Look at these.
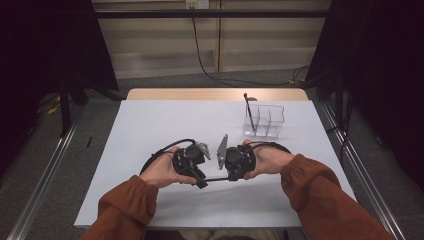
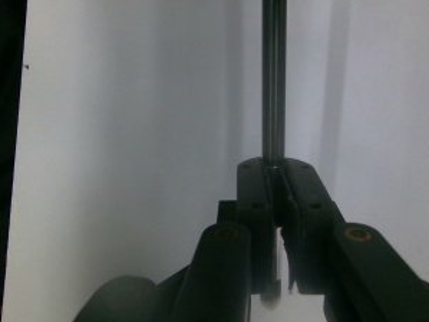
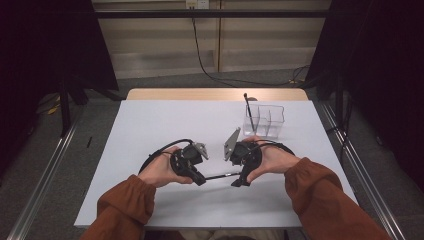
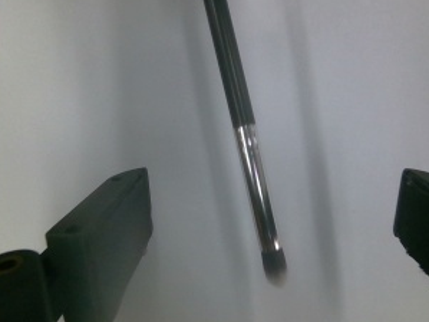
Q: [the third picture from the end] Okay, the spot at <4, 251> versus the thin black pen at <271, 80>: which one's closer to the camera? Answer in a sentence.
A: Comparing how far the spot at <4, 251> and the thin black pen at <271, 80> are from the camera, the nearer is the thin black pen at <271, 80>.
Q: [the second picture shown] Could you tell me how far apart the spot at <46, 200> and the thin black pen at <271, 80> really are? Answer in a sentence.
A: Taking depth into account, the spot at <46, 200> and the thin black pen at <271, 80> are 5.2 in apart.
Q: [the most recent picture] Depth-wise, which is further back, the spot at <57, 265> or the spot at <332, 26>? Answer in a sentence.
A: Comparing the spot at <57, 265> with the spot at <332, 26>, the object at greater depth is the spot at <332, 26>.
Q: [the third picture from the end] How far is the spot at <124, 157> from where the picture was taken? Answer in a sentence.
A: The spot at <124, 157> has a depth from the camera of 6.2 in.
